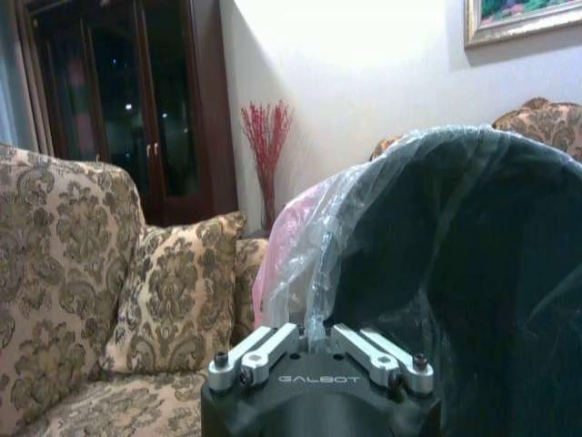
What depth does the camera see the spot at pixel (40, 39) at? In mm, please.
2438 mm
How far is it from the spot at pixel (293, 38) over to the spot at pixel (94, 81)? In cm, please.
159 cm
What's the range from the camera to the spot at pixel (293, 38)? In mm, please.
2252 mm
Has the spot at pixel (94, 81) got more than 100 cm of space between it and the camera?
Yes
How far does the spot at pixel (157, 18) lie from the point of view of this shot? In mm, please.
2107 mm
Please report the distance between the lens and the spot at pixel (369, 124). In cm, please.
216 cm
